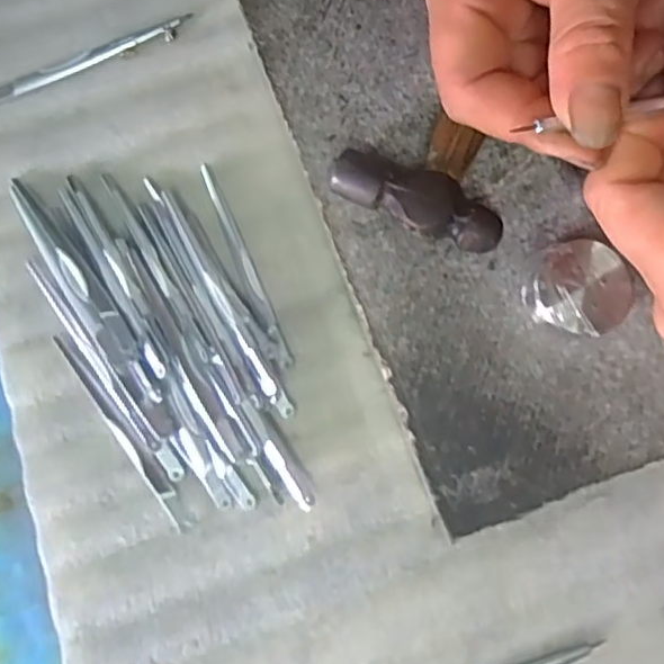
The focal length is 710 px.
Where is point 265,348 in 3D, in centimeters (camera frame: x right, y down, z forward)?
(-2.8, 0.5, 31.4)

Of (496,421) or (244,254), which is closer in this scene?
(496,421)

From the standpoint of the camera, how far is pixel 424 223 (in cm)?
24.8

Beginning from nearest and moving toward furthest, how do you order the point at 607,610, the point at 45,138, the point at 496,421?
the point at 496,421, the point at 607,610, the point at 45,138

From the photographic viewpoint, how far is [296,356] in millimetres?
320

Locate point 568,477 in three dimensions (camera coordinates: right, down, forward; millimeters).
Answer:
(85, 50, 256)

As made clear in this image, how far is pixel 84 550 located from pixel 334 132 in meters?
0.20

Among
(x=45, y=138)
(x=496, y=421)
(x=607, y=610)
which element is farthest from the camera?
(x=45, y=138)

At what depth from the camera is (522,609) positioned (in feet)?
1.01

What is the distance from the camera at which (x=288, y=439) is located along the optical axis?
31.8cm

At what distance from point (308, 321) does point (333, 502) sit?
3.05 inches

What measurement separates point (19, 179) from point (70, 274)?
5.7 centimetres

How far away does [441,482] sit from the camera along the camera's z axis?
0.26m

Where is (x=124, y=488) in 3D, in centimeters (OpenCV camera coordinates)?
(-8.7, 6.4, 32.3)

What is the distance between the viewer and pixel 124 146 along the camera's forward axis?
1.099ft

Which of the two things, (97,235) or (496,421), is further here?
(97,235)

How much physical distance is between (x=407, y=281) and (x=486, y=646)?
15.6 cm

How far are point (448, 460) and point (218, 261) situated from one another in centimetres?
13.6

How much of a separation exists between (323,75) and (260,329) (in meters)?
0.11

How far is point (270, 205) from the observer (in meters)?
0.33

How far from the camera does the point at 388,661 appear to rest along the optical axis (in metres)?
0.31

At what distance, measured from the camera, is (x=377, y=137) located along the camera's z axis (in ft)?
0.88

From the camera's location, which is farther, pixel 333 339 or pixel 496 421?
pixel 333 339
